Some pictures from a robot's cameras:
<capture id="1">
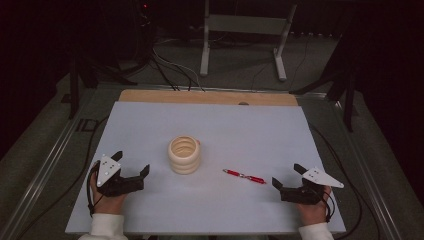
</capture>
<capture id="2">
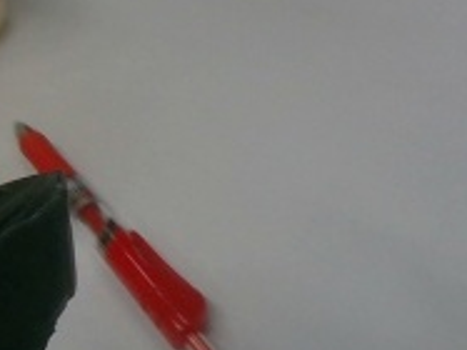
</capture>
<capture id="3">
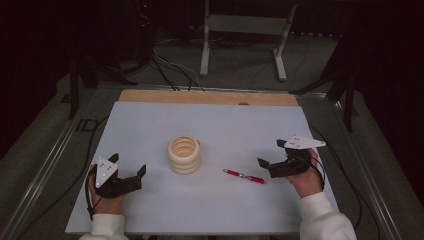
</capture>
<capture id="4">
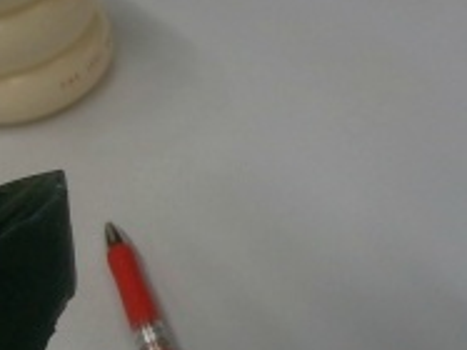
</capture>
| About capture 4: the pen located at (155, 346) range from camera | 21 centimetres |
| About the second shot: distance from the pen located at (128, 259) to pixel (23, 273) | 11 centimetres |
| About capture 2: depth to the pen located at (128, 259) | 18 centimetres |
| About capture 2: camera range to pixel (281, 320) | 17 centimetres |
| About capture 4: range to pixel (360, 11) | 35 centimetres |
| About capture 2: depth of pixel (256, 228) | 19 centimetres |
